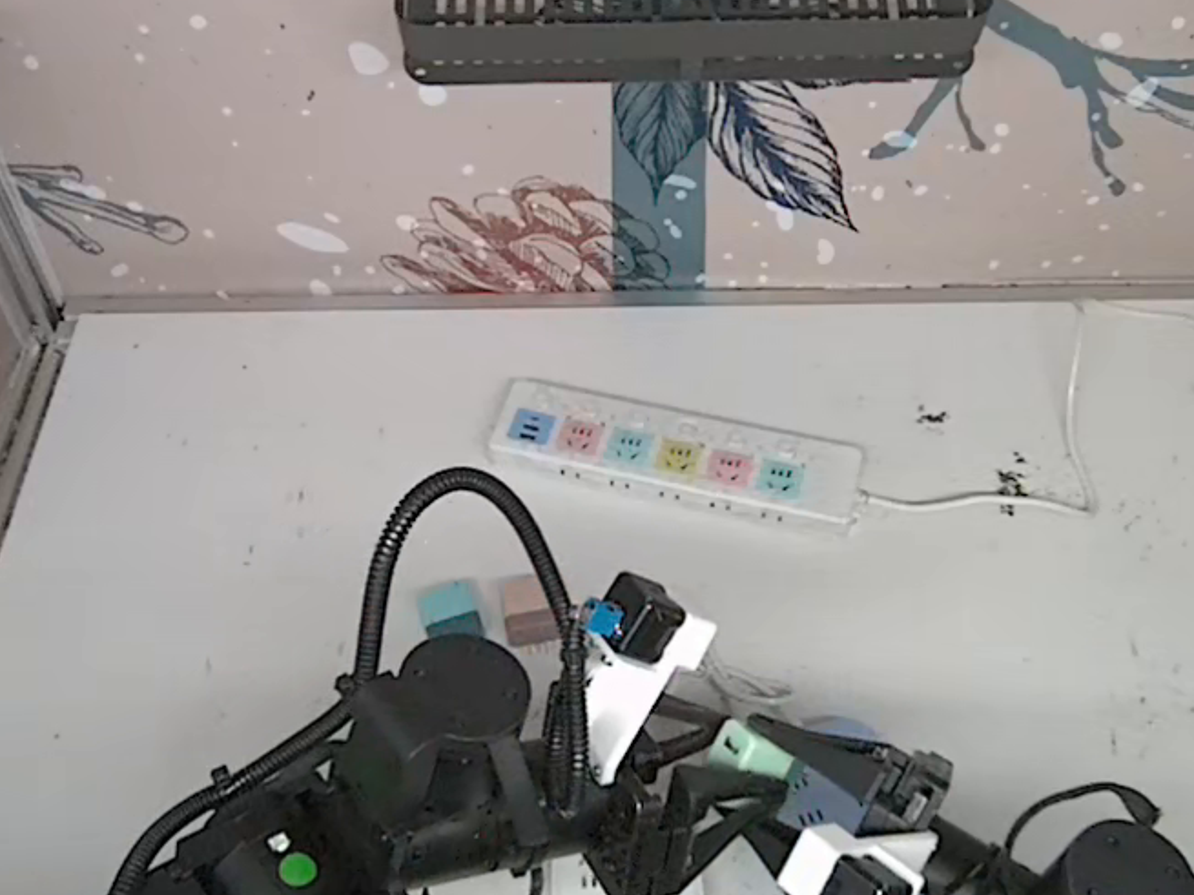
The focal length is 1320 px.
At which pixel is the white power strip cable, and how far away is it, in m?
(1147, 312), 1.200 m
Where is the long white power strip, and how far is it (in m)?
(668, 451), 1.088 m
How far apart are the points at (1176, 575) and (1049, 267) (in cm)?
33.9
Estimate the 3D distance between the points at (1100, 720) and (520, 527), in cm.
56.4
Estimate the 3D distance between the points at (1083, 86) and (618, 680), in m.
0.749
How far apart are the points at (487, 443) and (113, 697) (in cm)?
34.5
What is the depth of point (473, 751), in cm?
54.2
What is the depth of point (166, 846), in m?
0.549
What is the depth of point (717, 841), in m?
0.649
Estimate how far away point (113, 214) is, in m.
1.207
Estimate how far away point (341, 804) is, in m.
0.577
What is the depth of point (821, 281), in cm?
126.4
